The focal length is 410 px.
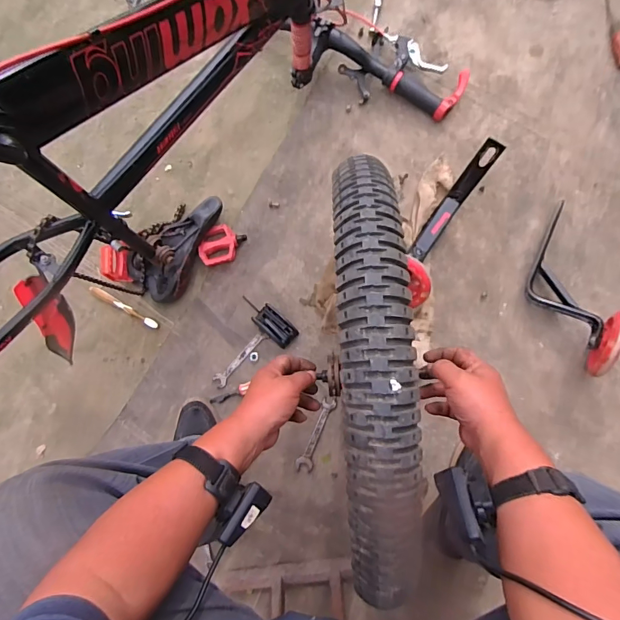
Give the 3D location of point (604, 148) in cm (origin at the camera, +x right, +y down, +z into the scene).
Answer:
(50.2, -27.1, 80.8)

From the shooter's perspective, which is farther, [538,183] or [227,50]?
[538,183]

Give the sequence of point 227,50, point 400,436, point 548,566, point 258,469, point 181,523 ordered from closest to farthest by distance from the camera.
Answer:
point 400,436, point 548,566, point 181,523, point 227,50, point 258,469

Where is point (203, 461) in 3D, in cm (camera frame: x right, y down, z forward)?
(-10.8, 15.4, 39.6)

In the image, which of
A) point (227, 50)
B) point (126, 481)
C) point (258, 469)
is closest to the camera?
point (126, 481)

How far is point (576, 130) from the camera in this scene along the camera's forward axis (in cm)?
82.3

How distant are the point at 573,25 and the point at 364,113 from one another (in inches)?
14.81

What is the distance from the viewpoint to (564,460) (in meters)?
0.74

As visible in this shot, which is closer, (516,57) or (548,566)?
(548,566)

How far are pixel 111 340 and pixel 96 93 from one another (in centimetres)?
52.7

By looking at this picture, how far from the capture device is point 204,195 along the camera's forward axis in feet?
2.78

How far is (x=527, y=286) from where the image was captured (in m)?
0.77

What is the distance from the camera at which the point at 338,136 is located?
848 millimetres

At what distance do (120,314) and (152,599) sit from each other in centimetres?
62.4

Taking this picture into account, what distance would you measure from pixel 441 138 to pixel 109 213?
60.8cm

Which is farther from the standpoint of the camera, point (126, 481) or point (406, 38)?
point (406, 38)

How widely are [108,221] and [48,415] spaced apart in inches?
19.91

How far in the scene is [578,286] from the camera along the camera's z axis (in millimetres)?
779

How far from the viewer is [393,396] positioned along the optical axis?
0.28 meters

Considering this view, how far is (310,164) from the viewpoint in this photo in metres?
0.84

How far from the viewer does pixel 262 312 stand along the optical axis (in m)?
0.80

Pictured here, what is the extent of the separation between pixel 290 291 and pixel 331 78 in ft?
1.35

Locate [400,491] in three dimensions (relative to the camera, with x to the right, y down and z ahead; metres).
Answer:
(0.062, 0.128, 0.286)
